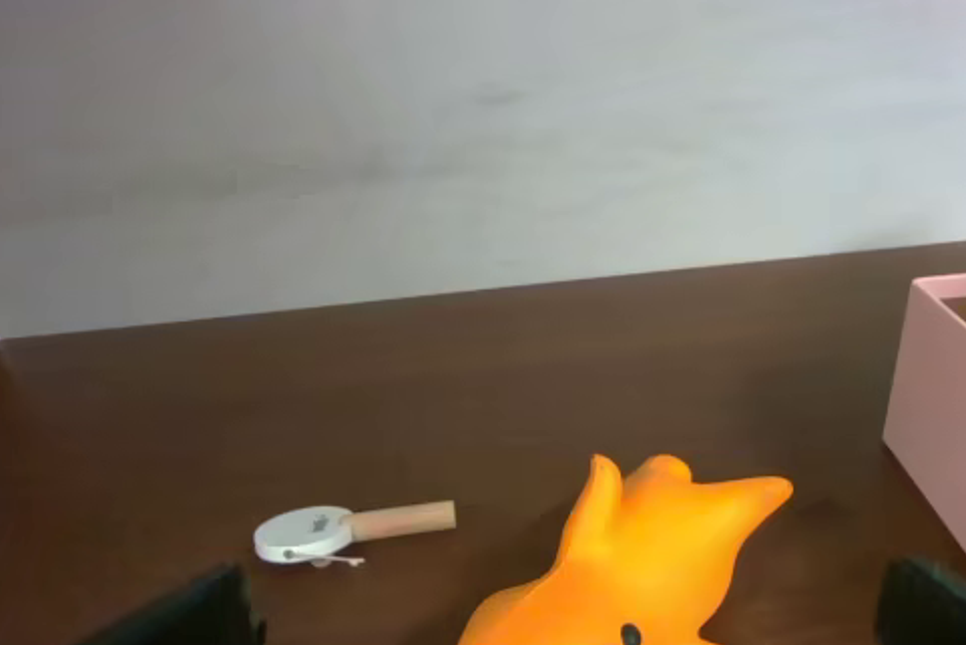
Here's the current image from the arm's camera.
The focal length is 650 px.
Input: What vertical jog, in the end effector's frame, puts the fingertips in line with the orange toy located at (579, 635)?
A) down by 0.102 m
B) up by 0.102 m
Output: A
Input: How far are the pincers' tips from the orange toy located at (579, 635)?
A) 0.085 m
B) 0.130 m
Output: B
